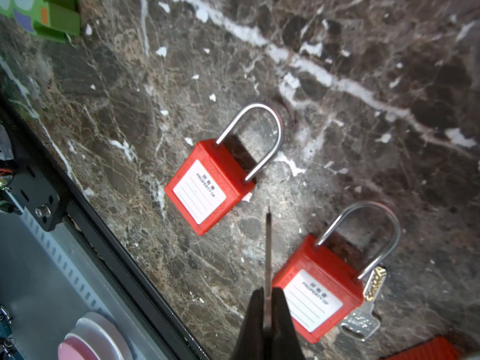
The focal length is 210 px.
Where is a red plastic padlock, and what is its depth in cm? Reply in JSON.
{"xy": [210, 183], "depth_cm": 12.3}
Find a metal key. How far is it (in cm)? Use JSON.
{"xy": [360, 324], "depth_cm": 13.1}
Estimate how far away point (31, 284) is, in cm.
30.8
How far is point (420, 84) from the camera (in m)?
0.092
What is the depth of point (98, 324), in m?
0.234
